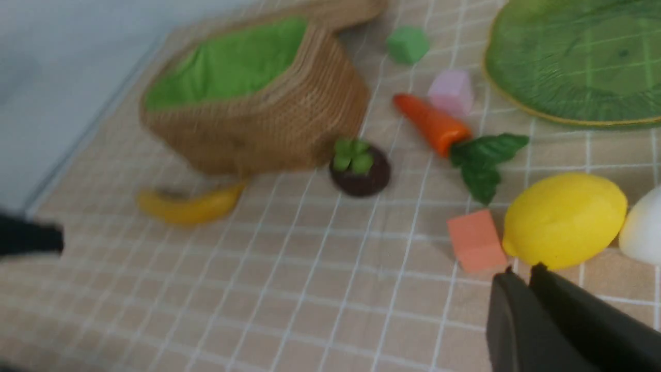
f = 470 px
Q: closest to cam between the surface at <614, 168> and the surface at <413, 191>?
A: Comparing the surface at <614, 168> with the surface at <413, 191>, the nearer to the camera is the surface at <614, 168>.
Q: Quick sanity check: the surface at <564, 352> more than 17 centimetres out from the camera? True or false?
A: False.
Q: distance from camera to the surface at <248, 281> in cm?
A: The camera is separated from the surface at <248, 281> by 50.1 centimetres.
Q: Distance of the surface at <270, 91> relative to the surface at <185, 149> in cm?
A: The Euclidean distance from the surface at <185, 149> to the surface at <270, 91> measures 18.2 centimetres.
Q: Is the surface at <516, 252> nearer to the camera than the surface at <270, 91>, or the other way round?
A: Of the surface at <270, 91> and the surface at <516, 252>, nearest the camera position is the surface at <516, 252>.
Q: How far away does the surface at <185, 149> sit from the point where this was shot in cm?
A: The camera sees the surface at <185, 149> at a depth of 59.8 centimetres.
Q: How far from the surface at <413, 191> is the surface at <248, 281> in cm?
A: A string stretched from the surface at <248, 281> to the surface at <413, 191> would measure 19.9 centimetres.
